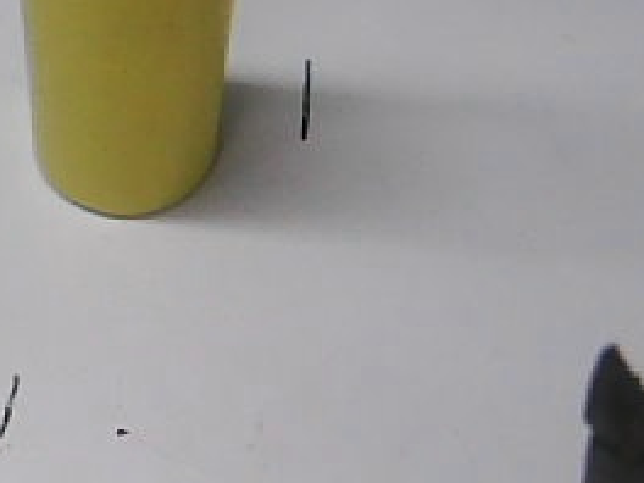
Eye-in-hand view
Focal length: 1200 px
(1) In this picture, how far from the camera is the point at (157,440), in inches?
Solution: 14.1
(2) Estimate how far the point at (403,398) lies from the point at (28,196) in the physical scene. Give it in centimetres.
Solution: 14.0
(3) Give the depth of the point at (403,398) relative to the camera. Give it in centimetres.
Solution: 37.7
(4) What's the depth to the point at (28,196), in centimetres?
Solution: 39.6
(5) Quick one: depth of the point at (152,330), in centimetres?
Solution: 37.7
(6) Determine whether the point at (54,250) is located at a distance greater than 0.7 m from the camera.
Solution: no
